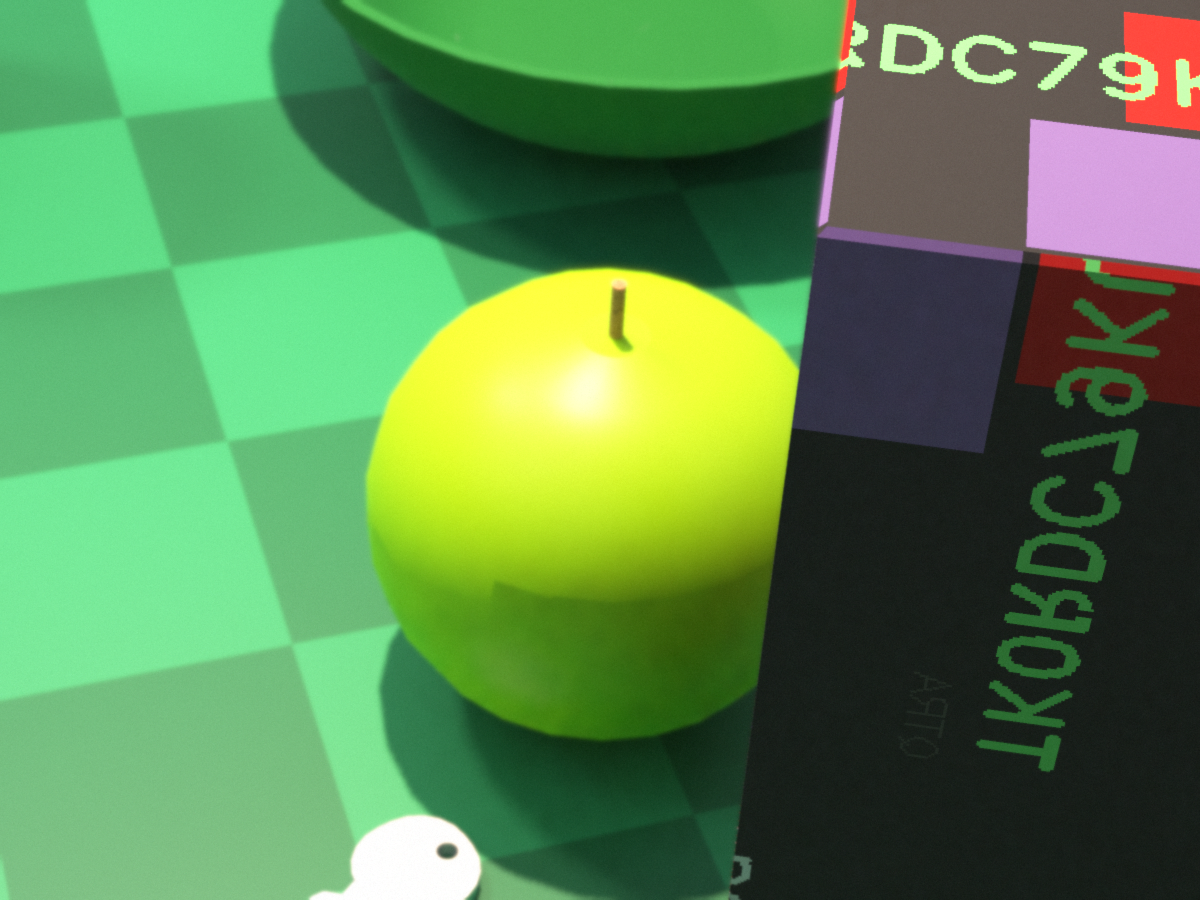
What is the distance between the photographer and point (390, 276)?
0.529 metres

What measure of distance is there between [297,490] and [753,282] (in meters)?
0.112

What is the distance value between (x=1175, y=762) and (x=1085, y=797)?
0.038 ft

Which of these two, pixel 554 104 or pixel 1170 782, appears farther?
pixel 554 104

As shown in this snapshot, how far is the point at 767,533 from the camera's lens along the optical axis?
399mm

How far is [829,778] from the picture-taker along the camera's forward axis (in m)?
0.293

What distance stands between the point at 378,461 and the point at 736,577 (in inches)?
2.47

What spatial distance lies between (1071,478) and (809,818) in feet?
0.199

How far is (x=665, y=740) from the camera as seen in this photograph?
1.439 ft

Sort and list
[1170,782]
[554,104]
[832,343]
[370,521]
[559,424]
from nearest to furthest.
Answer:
[832,343]
[1170,782]
[559,424]
[370,521]
[554,104]

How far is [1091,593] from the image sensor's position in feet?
0.881

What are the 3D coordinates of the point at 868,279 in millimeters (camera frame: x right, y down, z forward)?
(26, -16, 246)

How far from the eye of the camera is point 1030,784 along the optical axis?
0.948 ft

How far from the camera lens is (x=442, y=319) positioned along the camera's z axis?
520mm

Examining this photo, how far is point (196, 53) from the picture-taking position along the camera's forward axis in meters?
0.587

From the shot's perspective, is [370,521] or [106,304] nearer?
[370,521]

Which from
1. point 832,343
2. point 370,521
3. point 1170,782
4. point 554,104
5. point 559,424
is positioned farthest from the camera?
point 554,104

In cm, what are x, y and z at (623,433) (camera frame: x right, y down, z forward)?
(0.4, -0.3, 39.3)

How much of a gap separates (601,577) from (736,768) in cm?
6.0

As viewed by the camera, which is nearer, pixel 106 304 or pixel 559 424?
pixel 559 424

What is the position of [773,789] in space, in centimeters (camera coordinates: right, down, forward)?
(2.0, 3.9, 29.6)

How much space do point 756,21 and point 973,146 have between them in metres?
0.354

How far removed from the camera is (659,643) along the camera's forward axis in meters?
0.397
